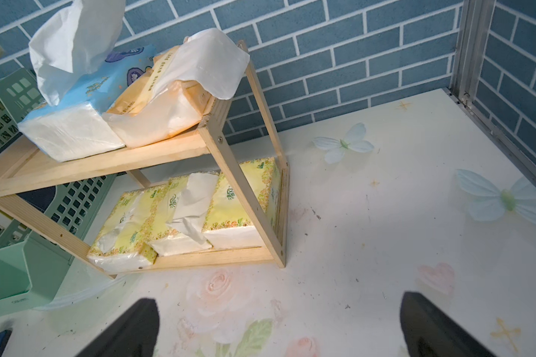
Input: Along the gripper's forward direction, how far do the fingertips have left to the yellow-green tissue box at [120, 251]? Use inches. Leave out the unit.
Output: 8.6
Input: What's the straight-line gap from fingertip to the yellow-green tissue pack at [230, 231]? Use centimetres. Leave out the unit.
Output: 25.5
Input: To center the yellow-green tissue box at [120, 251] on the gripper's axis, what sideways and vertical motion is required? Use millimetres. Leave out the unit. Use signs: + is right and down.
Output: -232, 195
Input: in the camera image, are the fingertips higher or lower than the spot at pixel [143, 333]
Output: higher
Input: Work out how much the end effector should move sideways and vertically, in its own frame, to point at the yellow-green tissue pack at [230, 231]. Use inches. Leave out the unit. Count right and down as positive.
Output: -2.3, 5.7
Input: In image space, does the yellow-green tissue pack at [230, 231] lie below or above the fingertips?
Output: above
